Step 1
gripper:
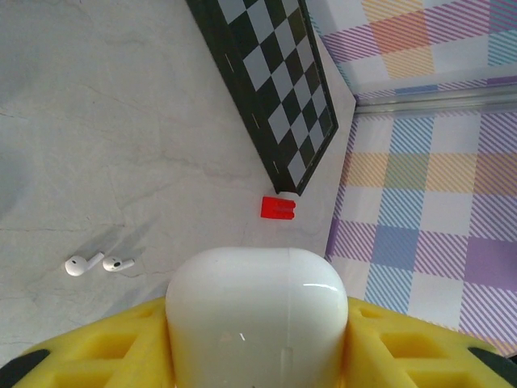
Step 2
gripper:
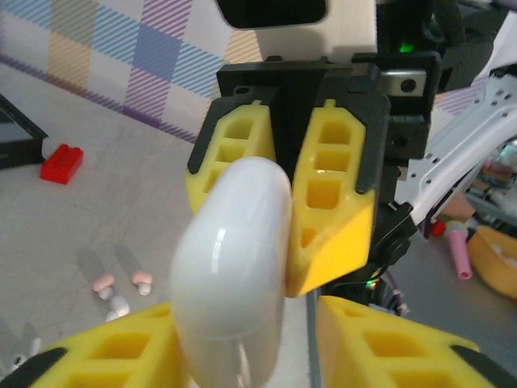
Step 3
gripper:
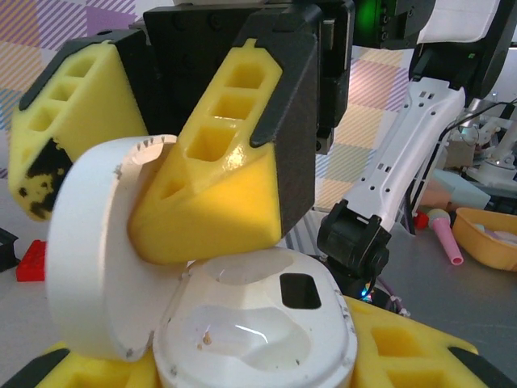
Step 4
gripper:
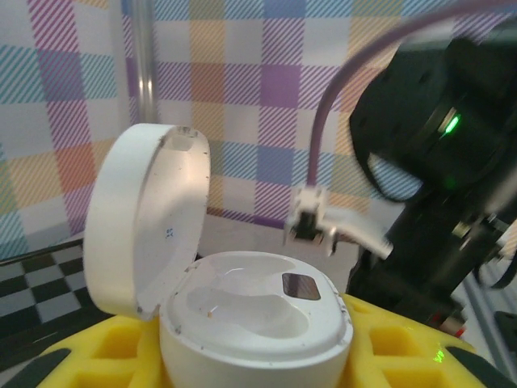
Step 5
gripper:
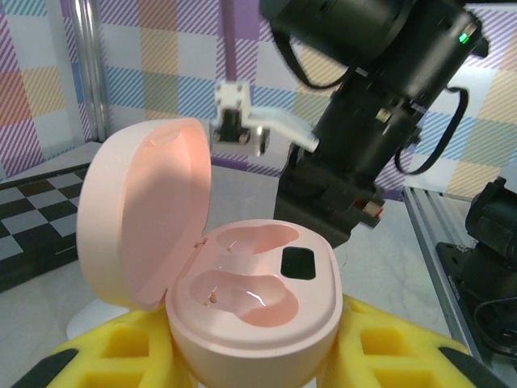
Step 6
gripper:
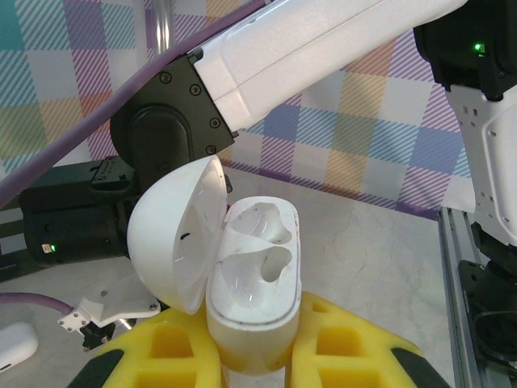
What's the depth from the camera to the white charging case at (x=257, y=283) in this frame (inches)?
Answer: ~2.7 in.
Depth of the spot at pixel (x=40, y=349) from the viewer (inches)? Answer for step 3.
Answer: ~13.0 in.
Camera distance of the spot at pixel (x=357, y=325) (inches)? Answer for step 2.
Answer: ~2.8 in.
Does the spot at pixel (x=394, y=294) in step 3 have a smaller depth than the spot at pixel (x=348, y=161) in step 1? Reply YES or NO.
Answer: YES.
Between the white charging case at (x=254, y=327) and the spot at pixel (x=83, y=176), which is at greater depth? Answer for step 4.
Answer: The spot at pixel (x=83, y=176).
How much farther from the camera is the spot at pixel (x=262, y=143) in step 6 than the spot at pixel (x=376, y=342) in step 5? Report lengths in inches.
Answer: 30.0 in.
